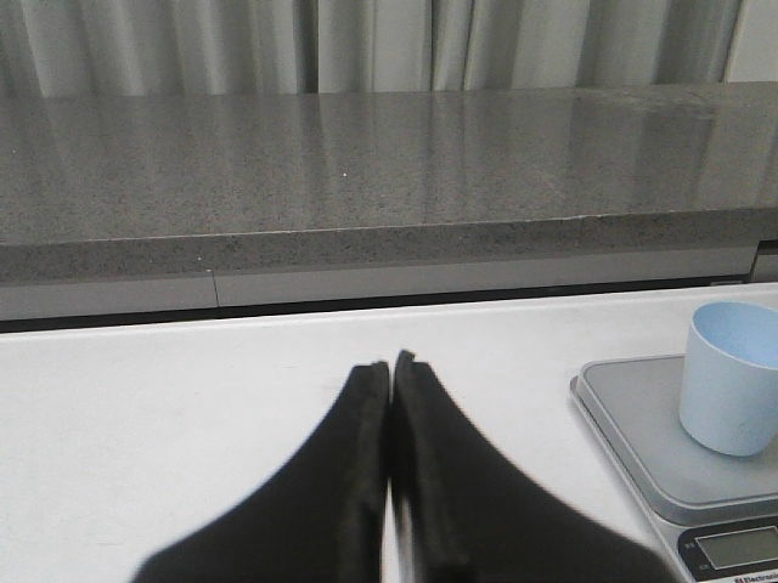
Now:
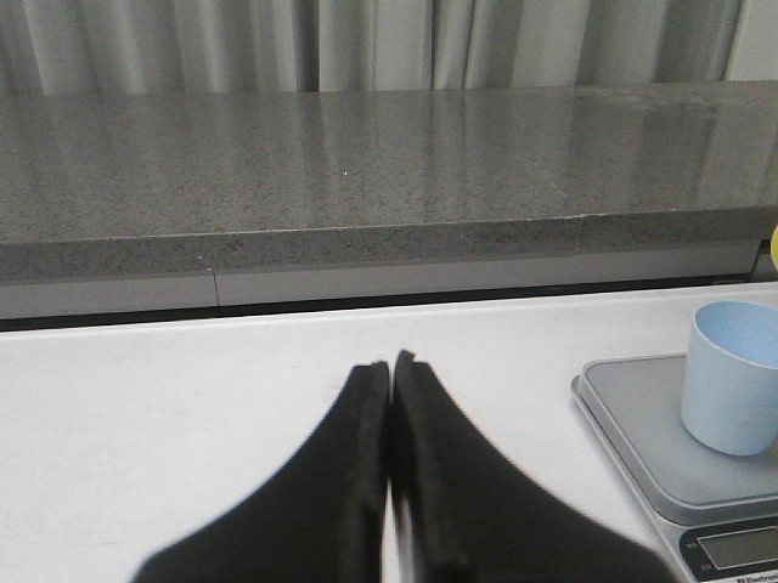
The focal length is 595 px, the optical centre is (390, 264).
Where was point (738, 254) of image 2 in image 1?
[737, 255]
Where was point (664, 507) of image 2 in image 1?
[662, 507]
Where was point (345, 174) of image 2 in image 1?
[345, 175]
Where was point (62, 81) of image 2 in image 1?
[62, 83]
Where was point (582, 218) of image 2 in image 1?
[581, 219]
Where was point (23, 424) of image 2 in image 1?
[23, 425]
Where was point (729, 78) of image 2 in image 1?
[728, 79]
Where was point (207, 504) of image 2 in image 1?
[206, 505]
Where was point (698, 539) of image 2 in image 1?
[696, 539]
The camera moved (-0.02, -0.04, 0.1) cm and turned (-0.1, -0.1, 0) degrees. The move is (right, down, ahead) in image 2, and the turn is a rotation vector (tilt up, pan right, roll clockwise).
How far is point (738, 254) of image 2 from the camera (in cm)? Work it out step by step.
Same point in image 1: (737, 255)
Lens distortion: small
Without the rotation = (737, 255) rotated by (0.1, 0.1, 0) degrees = (738, 254)
Parallax in x = 738 - 738 = 0 px, too small to triangulate
Depth ≈ 66.6 cm
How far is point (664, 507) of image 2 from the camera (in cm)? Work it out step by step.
Same point in image 1: (662, 507)
Lens distortion: small
Without the rotation = (662, 507) rotated by (0.1, 0.1, 0) degrees = (663, 506)
Parallax in x = 663 - 664 = -1 px, too small to triangulate
Depth ≈ 37.6 cm
